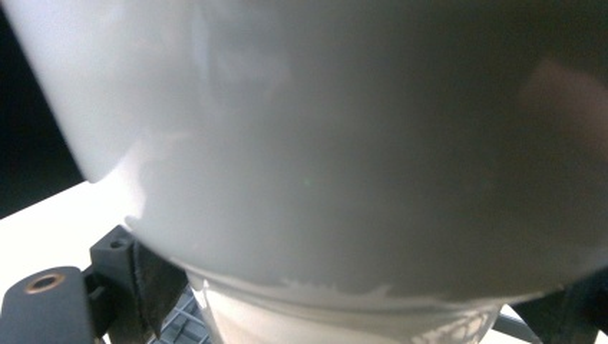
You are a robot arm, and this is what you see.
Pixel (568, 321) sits 0.068 m from the camera.
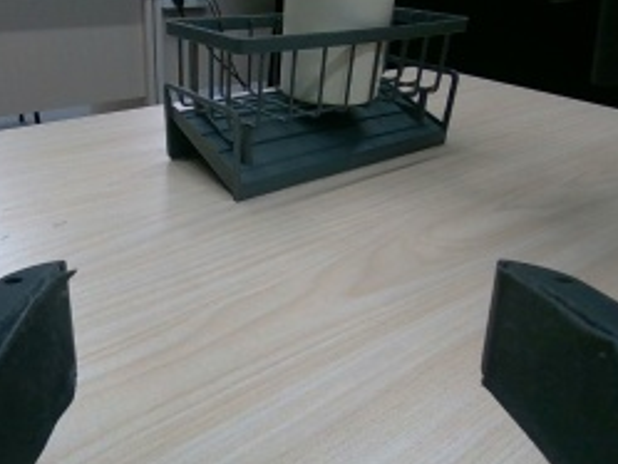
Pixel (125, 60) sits 1.660 m from the camera.
